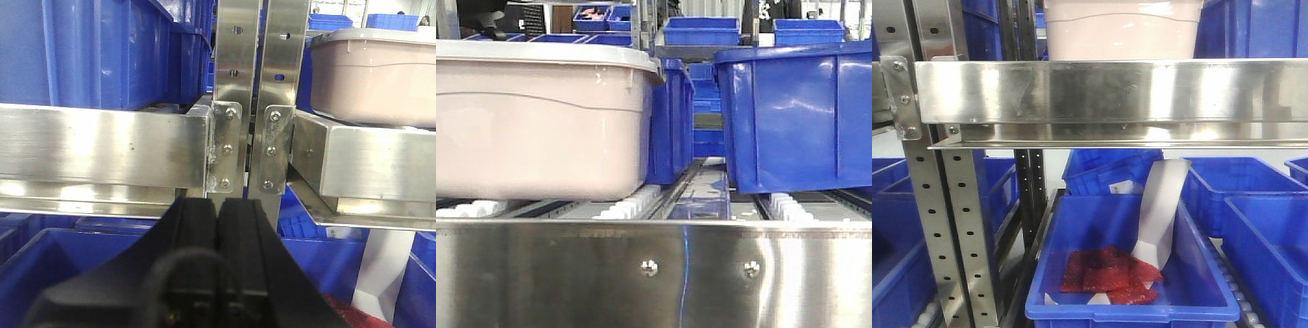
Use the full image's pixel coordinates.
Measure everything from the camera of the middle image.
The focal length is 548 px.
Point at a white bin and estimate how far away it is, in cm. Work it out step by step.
Location: (511, 116)
Opposite edges: (514, 198), (517, 42)
Size in pixels = sqrt((517 - 514)^2 + (198 - 42)^2) = 156 px
Real size: about 15.1 cm
Distance = focal length * real size / size in pixels = 548 * 15.1 / 156 = 53.0 cm
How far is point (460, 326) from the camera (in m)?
0.316
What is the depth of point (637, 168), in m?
0.599
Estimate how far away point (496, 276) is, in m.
0.308
